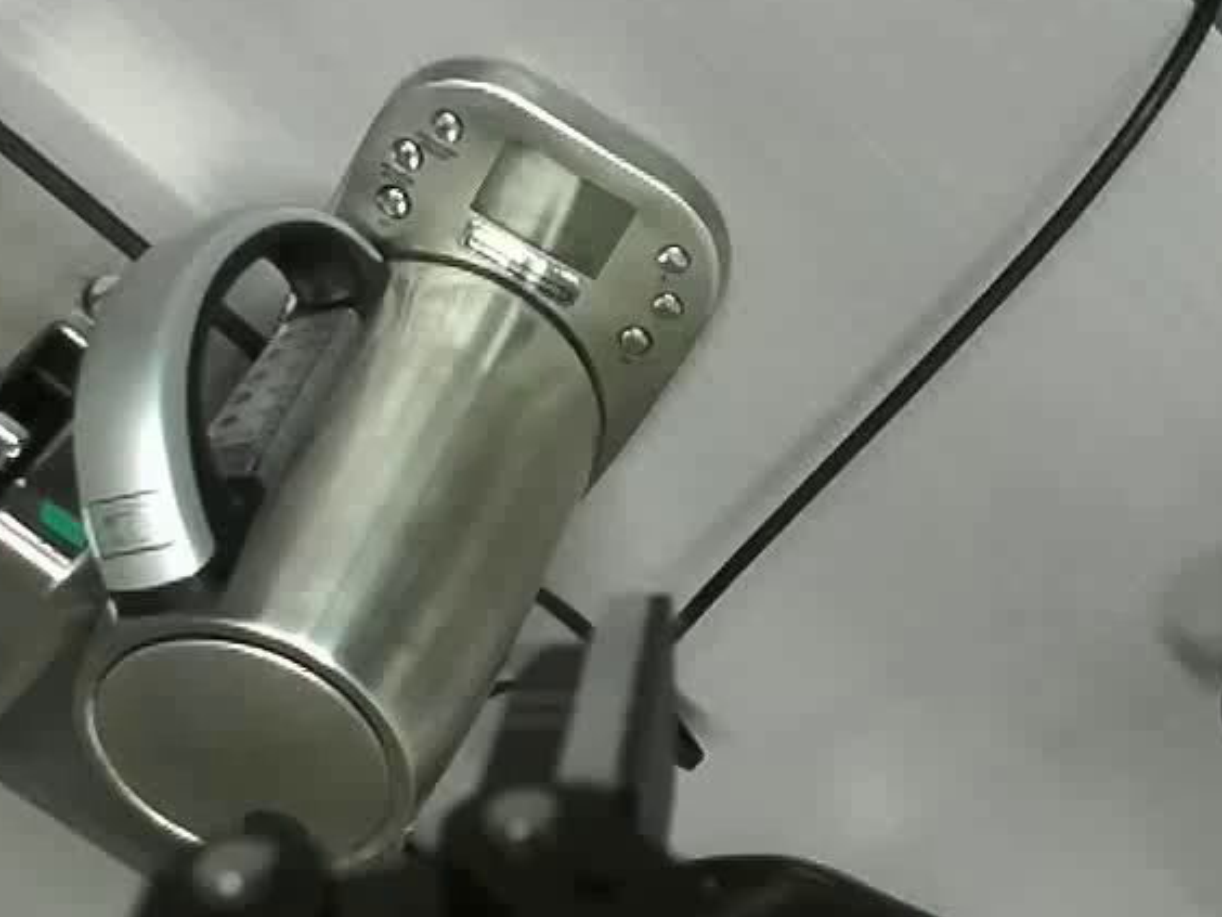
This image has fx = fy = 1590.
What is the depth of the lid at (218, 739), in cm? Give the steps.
True span ≈ 11.4 cm
Edges: (87, 724), (391, 760)
Span in the image = √((391 − 87)² + (760 − 724)²) = 306 px
Distance = focal length × true span ÷ span in the image = 1590 × 11.4 ÷ 306 = 59.2 cm
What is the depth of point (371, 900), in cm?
11.2
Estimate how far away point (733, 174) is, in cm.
70.7
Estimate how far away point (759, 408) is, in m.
0.779
